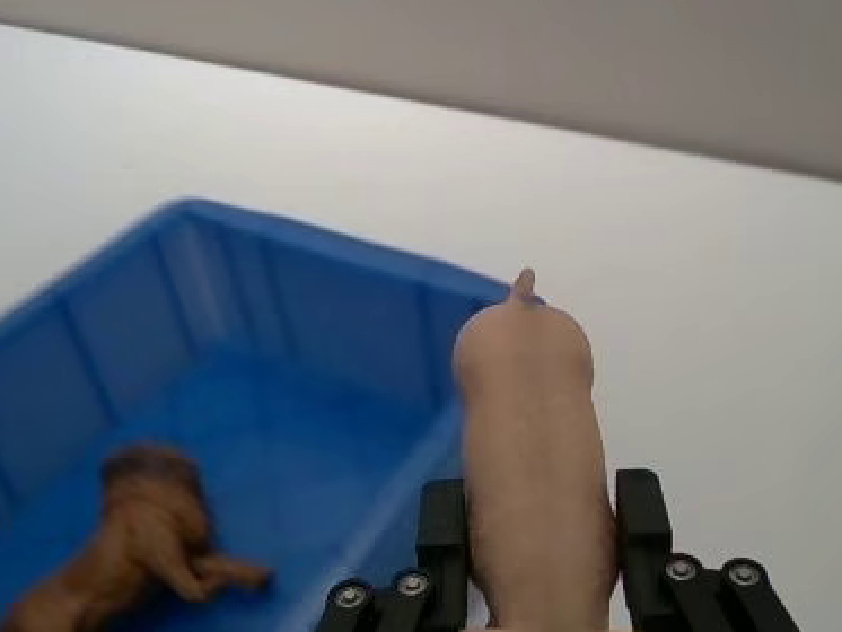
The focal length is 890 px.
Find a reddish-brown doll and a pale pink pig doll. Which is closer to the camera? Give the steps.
Reddish-brown doll: pixel (102, 603), depth ≈ 27.1 cm
Pale pink pig doll: pixel (531, 468), depth ≈ 15.5 cm
Compare the depths: 15.5 < 27.1
Closer to the camera: pale pink pig doll
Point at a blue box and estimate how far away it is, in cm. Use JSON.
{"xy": [71, 371], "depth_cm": 33.4}
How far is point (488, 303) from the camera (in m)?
0.315
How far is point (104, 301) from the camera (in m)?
0.341
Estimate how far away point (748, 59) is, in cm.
48.5
